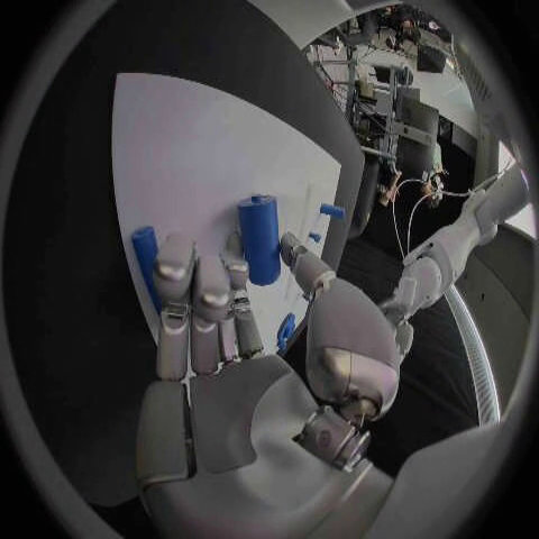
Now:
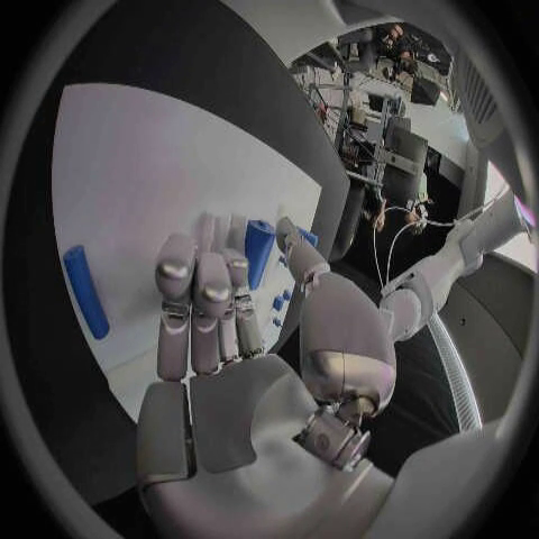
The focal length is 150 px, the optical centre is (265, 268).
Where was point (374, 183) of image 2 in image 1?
[388, 156]
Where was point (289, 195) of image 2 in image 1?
[313, 174]
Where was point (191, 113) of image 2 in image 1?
[231, 103]
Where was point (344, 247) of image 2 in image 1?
[361, 224]
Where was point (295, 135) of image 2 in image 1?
[316, 116]
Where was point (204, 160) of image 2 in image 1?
[245, 144]
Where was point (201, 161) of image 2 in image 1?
[242, 145]
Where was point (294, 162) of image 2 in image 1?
[316, 142]
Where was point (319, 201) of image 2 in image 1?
[339, 178]
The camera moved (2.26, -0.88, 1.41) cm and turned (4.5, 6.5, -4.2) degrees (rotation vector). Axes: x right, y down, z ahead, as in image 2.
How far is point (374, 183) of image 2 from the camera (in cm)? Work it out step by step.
Same point in image 1: (388, 156)
Lens distortion: too large to triangulate
Depth by eye ~ 88.1 cm
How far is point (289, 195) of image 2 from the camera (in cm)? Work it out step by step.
Same point in image 1: (313, 174)
Lens distortion: too large to triangulate
Depth by eye ~ 20.5 cm
